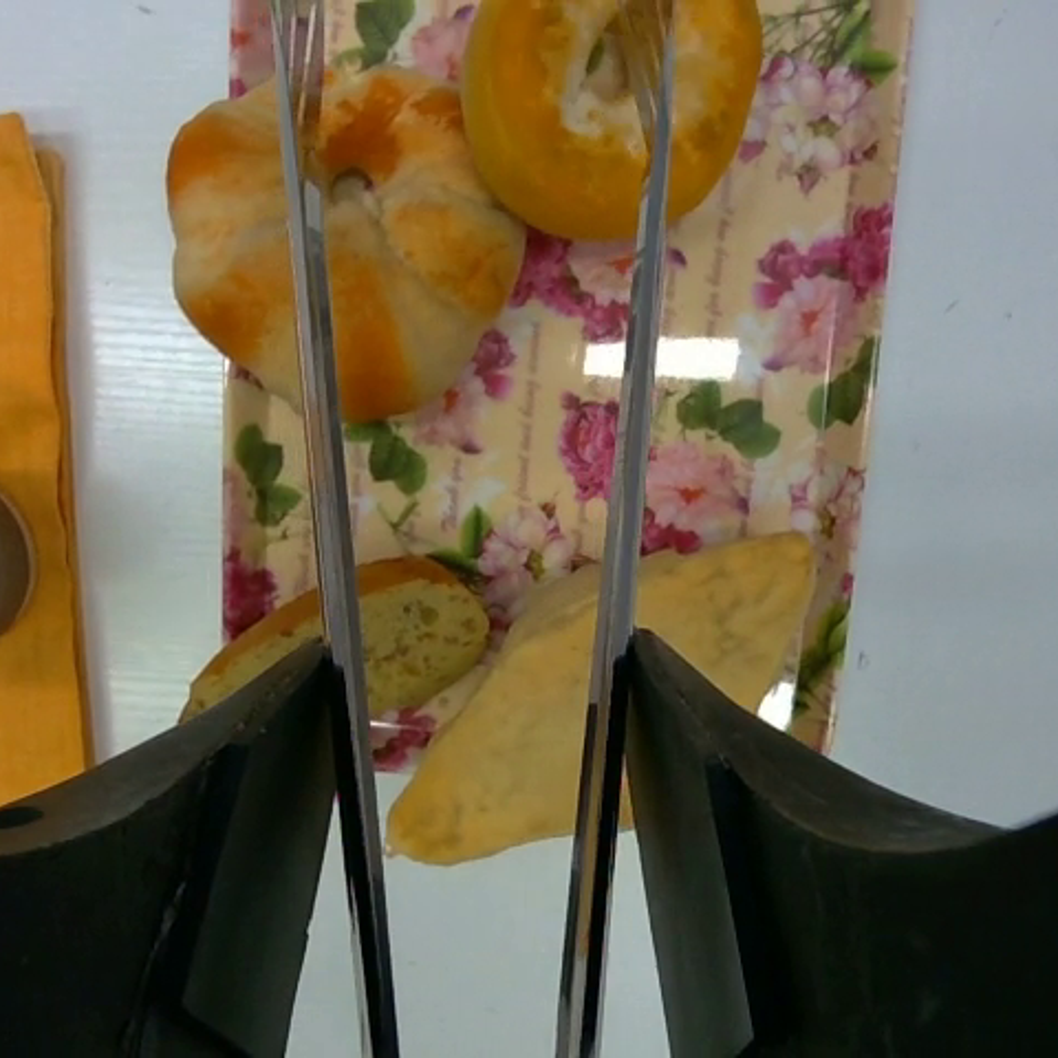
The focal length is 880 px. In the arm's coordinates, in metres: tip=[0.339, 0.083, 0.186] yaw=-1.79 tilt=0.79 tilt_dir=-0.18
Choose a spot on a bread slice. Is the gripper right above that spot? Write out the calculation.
Bread slice: pixel (424, 622)
Going straight down, the gripper lands at: (517, 554)
Offset right in the picture ~ -0.028 m
Offset up in the picture ~ -0.018 m
Picture right, in the arm's axes = (cos(yaw), sin(yaw)) = (cos(-1.79), sin(-1.79)) = (-0.217, -0.976)
Picture up, in the arm's axes = (-sin(yaw), cos(yaw)) = (0.976, -0.217)
Move = offset right * picture right + offset up * picture up = -0.028 * (-0.217, -0.976) + (-0.018) * (0.976, -0.217) = (-0.011, 0.031) m
Goal = tip + move = (0.339, 0.083) + (-0.011, 0.031) = (0.328, 0.114) m
Distance to move = sqrt((-0.011)**2 + 0.031**2) = 0.033 m
Lined up (within 0.02 m)? 0.033 >= 0.02, so no
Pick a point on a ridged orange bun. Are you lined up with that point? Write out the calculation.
Ridged orange bun: pixel (549, 126)
Going straight down, the gripper lands at: (517, 554)
Offset right in the picture ~ 0.013 m
Offset up in the picture ~ 0.121 m
Picture right, in the arm's axes = (cos(yaw), sin(yaw)) = (cos(-1.79), sin(-1.79)) = (-0.217, -0.976)
Picture up, in the arm's axes = (-sin(yaw), cos(yaw)) = (0.976, -0.217)
Move = offset right * picture right + offset up * picture up = 0.013 * (-0.217, -0.976) + 0.121 * (0.976, -0.217) = (0.115, -0.039) m
Goal = tip + move = (0.339, 0.083) + (0.115, -0.039) = (0.454, 0.044) m
Distance to move = sqrt(0.115**2 + (-0.039)**2) = 0.121 m
Lined up (within 0.02 m)? 0.121 >= 0.02, so no
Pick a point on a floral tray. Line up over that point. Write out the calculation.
Floral tray: pixel (488, 483)
Going straight down, the gripper lands at: (517, 554)
Offset right in the picture ~ -0.010 m
Offset up in the picture ~ 0.025 m
Picture right, in the arm's axes = (cos(yaw), sin(yaw)) = (cos(-1.79), sin(-1.79)) = (-0.217, -0.976)
Picture up, in the arm's axes = (-sin(yaw), cos(yaw)) = (0.976, -0.217)
Move = offset right * picture right + offset up * picture up = -0.010 * (-0.217, -0.976) + 0.025 * (0.976, -0.217) = (0.027, 0.004) m
Goal = tip + move = (0.339, 0.083) + (0.027, 0.004) = (0.366, 0.087) m
Distance to move = sqrt(0.027**2 + 0.004**2) = 0.027 m
Lined up before the move (within 0.02 m)? 0.027 >= 0.02, so no
